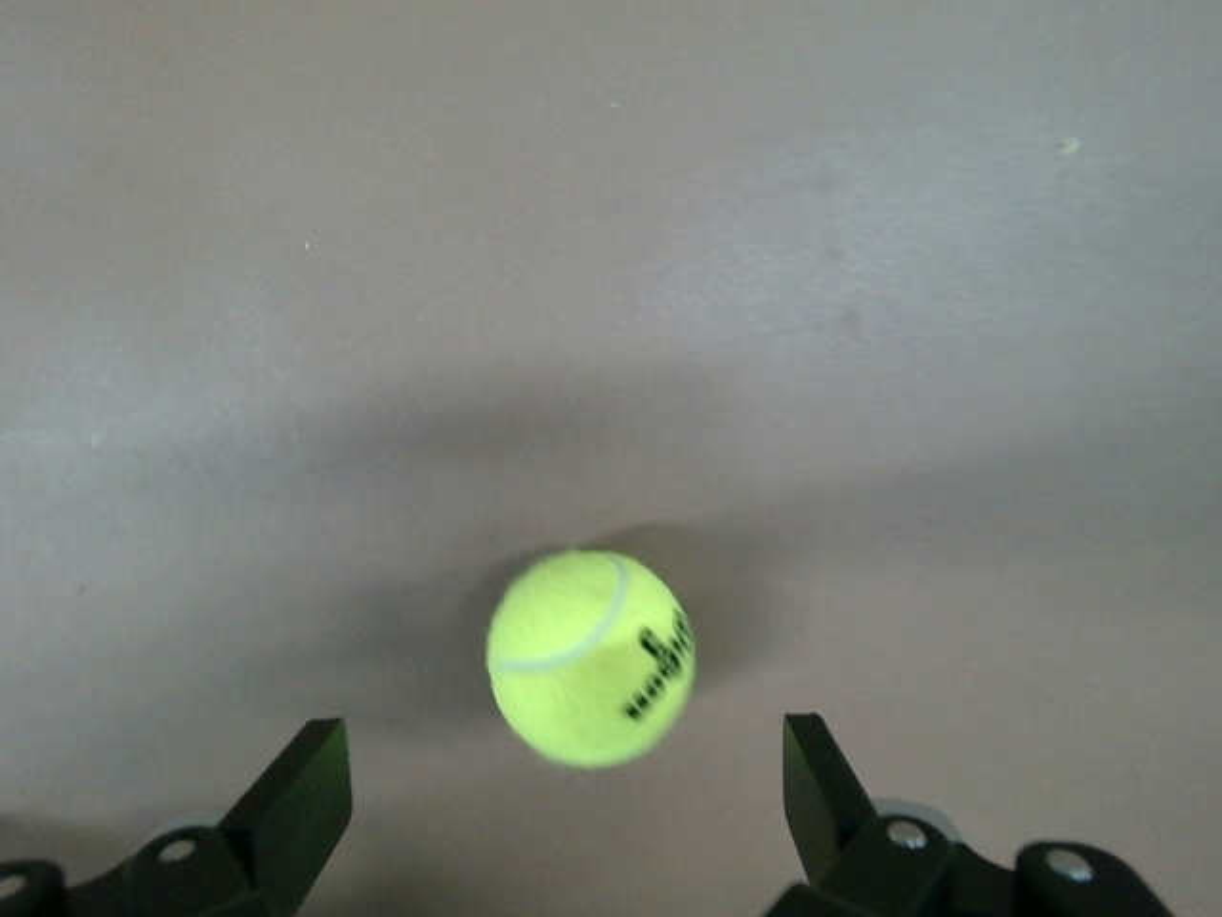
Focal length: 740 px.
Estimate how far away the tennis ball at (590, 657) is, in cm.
22.6
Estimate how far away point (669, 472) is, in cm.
26.7
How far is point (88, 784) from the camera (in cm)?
29.8
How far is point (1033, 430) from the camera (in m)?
0.257
